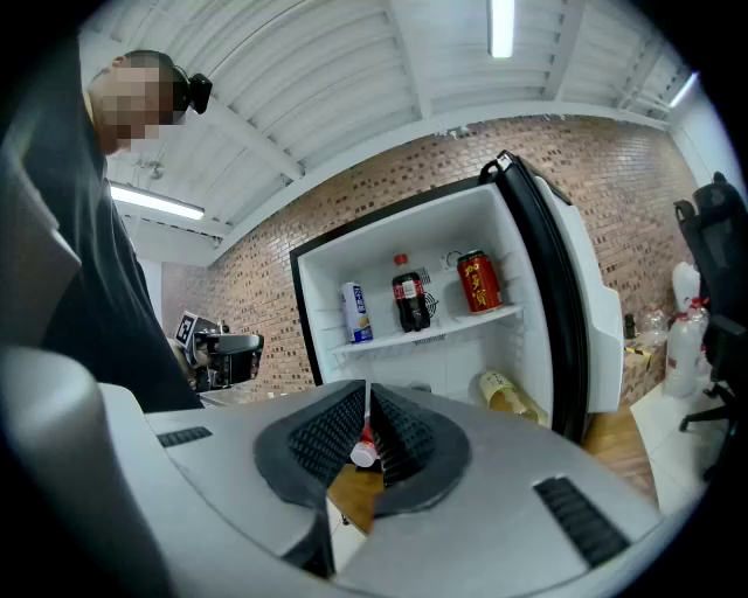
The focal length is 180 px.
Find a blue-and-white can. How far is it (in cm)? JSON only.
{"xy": [358, 312], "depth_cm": 40.9}
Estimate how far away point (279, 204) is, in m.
1.95
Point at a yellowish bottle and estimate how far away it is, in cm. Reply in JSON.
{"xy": [504, 394], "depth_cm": 27.2}
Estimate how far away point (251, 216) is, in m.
2.15
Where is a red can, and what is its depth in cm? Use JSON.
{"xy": [477, 283], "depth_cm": 31.7}
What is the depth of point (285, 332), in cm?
177.1
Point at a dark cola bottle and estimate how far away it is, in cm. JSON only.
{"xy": [408, 301], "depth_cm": 37.5}
